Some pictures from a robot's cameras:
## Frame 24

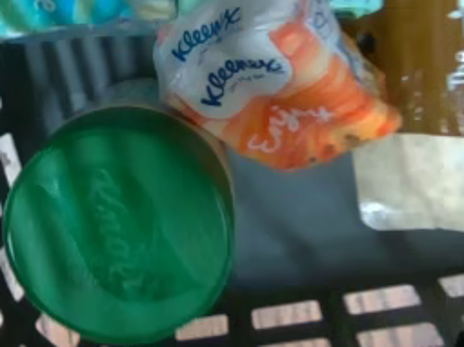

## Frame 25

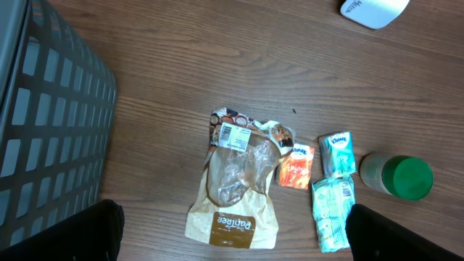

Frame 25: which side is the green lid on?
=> right
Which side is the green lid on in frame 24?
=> left
